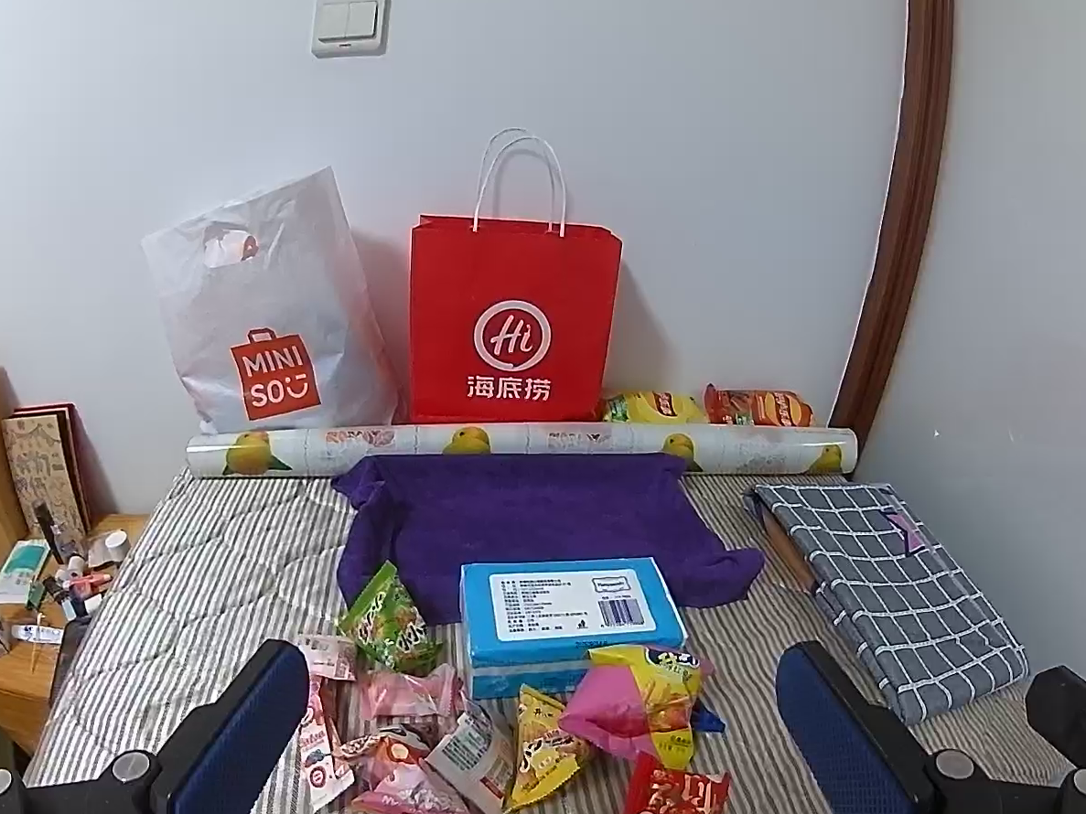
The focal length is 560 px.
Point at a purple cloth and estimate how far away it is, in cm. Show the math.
Pixel: (434, 515)
Edges: (346, 540), (718, 537)
Span in the image = sqrt((718 - 346)^2 + (540 - 537)^2) = 372 px
Real span: about 34.7 cm
Depth = focal length * real span / span in the image = 560 * 34.7 / 372 = 52.2 cm
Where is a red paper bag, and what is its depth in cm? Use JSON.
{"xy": [510, 301], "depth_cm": 58.5}
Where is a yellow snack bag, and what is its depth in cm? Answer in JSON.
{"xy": [551, 755], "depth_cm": 30.0}
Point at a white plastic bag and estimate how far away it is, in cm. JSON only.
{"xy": [261, 280], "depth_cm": 48.0}
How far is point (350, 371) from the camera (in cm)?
58.2
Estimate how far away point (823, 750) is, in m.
0.084
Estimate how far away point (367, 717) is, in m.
0.345
